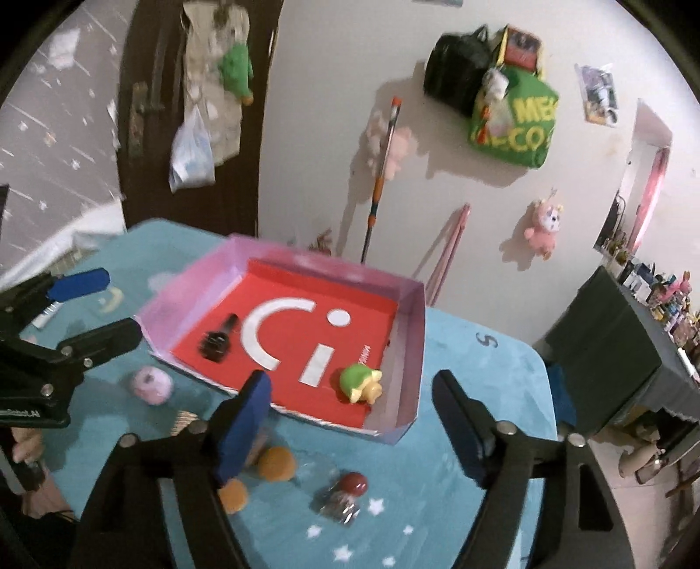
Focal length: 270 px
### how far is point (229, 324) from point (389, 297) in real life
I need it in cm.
23.2 cm

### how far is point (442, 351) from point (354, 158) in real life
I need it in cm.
103.1 cm

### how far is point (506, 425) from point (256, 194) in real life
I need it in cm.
154.1 cm

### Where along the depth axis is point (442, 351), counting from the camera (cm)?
37.4 cm

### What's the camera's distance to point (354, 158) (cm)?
109.3 cm

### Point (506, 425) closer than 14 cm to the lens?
Yes

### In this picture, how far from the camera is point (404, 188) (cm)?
110.1 cm

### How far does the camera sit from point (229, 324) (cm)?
32.7 cm

